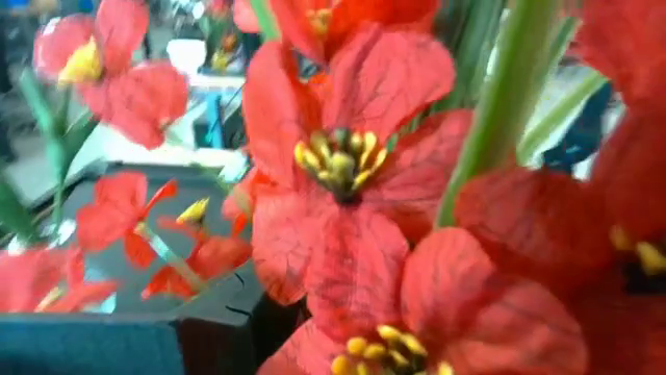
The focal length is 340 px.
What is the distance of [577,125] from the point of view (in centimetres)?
62.7

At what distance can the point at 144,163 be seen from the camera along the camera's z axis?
0.78 metres

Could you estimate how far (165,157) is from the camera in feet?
2.65
